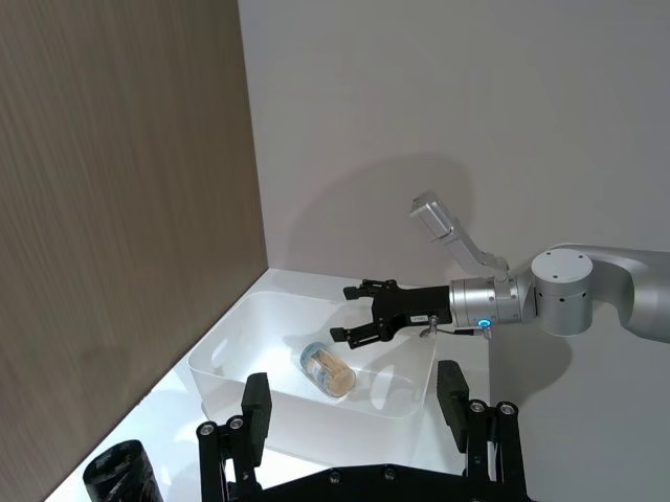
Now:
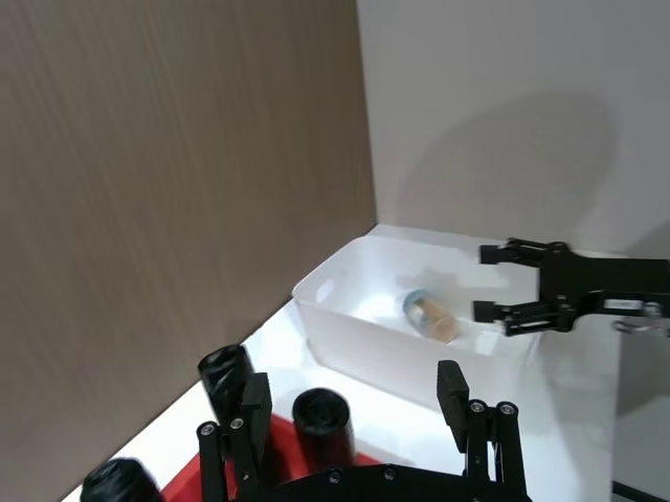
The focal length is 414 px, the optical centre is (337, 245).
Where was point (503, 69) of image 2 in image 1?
[382, 130]
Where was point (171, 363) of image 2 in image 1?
[38, 459]
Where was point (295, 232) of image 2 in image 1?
[185, 288]
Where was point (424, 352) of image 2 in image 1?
[326, 416]
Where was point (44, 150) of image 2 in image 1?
out of view
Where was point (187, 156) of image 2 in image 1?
[61, 220]
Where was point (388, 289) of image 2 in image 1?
[284, 341]
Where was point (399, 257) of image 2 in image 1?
[294, 311]
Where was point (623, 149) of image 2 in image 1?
[481, 204]
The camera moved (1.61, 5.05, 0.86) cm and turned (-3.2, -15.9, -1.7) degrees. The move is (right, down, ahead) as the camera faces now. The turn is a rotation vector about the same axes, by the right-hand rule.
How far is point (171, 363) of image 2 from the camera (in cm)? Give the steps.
In image 1: (38, 459)
Lens distortion: small
Corrected for the turn = (38, 459) rotated by (3.2, 15.9, 1.7) degrees = (187, 398)
Disparity in y = 398 - 363 = 35 px
Pixels from centre = 398 - 245 = 153 px
Depth = (focal length * move down - pixels from centre * move ahead) / disparity = (414 * 5.05 - 153 * 0.86) / 35 = (2090.7 - 131.58) / 35 = 1959.12 / 35 = 56.0 cm
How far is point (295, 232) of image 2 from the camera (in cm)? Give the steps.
In image 1: (185, 288)
Lens distortion: small
Corrected for the turn = (185, 288) rotated by (3.2, 15.9, 1.7) degrees = (306, 260)
Disparity in y = 260 - 232 = 28 px
Pixels from centre = 260 - 245 = 15 px
Depth = (focal length * move down - pixels from centre * move ahead) / disparity = (414 * 5.05 - 15 * 0.86) / 28 = (2090.7 - 12.9) / 28 = 2077.8 / 28 = 74.2 cm
